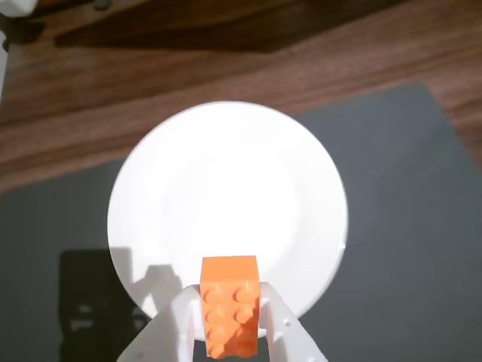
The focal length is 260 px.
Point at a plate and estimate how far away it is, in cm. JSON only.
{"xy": [226, 188], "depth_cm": 21.3}
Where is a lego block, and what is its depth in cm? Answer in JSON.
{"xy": [230, 305], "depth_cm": 8.7}
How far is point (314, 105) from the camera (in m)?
0.237
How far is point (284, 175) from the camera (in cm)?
21.1
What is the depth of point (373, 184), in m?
0.203
